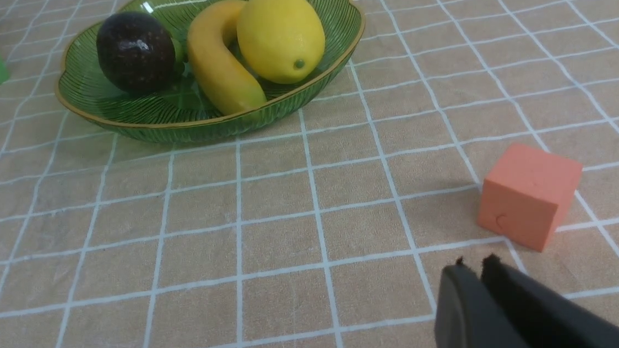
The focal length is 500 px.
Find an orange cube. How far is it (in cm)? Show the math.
Position in the image: (528, 194)
Edge pixels: (509, 238), (544, 151)
Size in the image = sqrt((544 - 509)^2 + (238 - 151)^2) = 94 px
Physical size ≈ 4.8 cm
Depth = focal length * physical size / size in the image = 500 * 4.8 / 94 = 25.5 cm
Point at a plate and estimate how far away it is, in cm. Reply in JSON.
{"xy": [82, 107], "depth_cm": 38.6}
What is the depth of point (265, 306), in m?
0.26
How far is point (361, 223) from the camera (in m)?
0.29
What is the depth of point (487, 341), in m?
0.08
